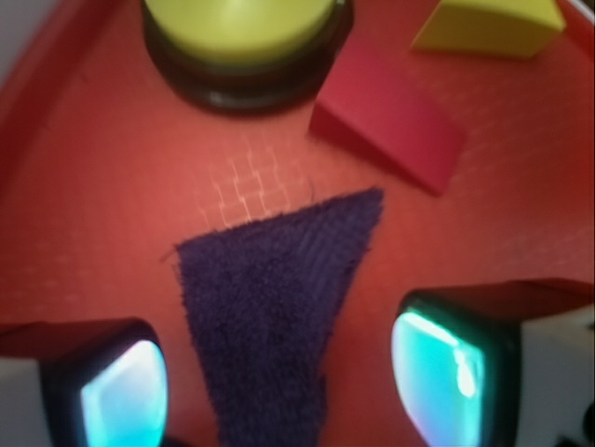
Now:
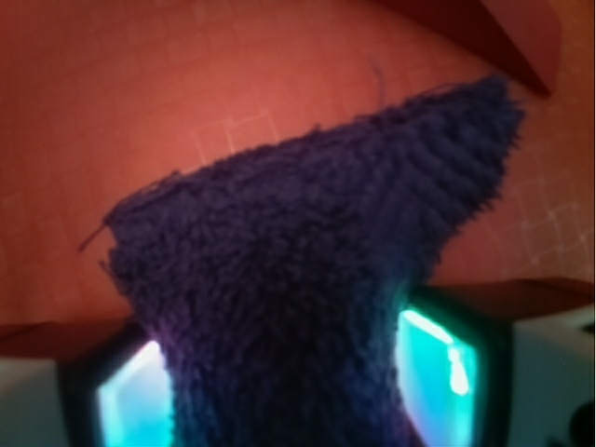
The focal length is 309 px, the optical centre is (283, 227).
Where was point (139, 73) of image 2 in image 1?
[198, 191]
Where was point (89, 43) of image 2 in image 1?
[167, 171]
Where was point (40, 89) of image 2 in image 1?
[139, 198]
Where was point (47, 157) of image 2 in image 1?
[146, 238]
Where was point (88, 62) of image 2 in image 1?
[168, 184]
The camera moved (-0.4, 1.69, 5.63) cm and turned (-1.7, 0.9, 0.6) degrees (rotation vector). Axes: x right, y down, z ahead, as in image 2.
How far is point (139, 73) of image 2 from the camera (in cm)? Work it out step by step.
In image 1: (198, 191)
Lens distortion: too large to triangulate
Depth ~ 6.7 cm
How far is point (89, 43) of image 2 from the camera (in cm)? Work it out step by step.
In image 1: (167, 171)
Lens distortion: too large to triangulate
Depth ~ 6.7 cm
